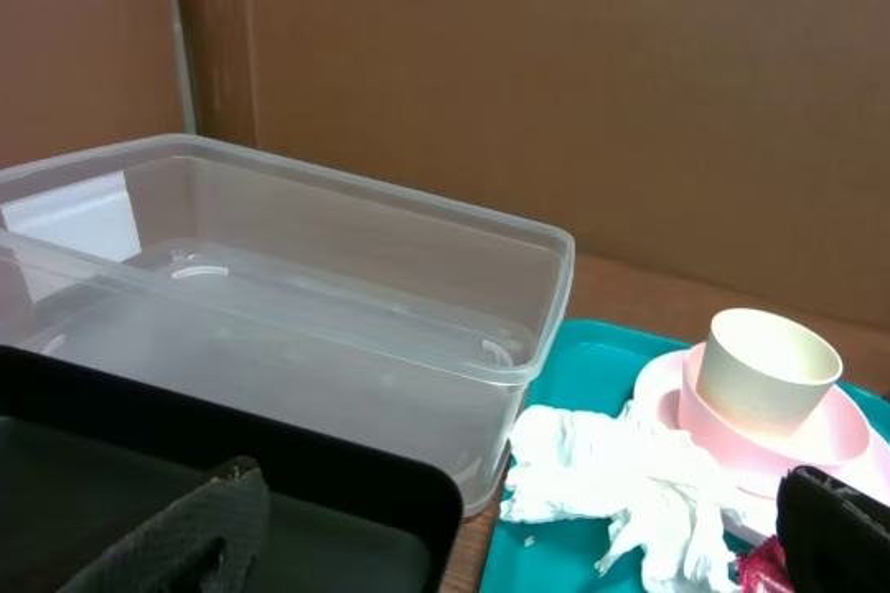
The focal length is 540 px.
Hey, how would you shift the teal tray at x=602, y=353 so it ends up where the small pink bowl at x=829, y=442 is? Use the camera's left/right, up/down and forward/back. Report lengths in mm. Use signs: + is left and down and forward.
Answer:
[-118, 40, -128]
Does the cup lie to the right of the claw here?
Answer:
yes
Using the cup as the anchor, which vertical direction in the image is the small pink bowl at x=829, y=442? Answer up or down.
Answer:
down
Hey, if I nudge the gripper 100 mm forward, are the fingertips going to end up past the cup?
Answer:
no
